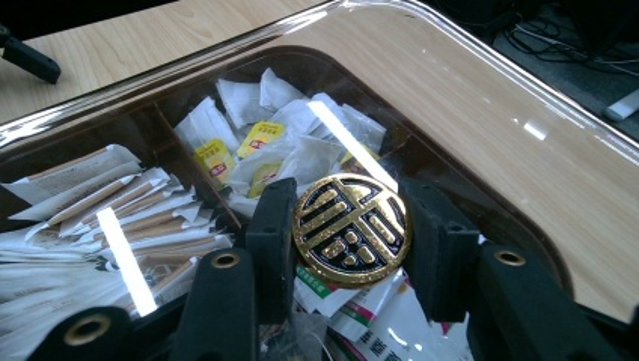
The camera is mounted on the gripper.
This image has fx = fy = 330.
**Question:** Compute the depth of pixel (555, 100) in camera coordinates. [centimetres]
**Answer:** roughly 33.5 cm

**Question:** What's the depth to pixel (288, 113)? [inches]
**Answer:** roughly 9.2 in

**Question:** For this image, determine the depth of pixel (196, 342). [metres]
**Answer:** roughly 0.048 m

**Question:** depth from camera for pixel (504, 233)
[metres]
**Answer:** roughly 0.194 m

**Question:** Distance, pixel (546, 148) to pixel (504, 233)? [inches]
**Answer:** roughly 6.1 in

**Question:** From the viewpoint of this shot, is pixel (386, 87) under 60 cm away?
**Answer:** yes

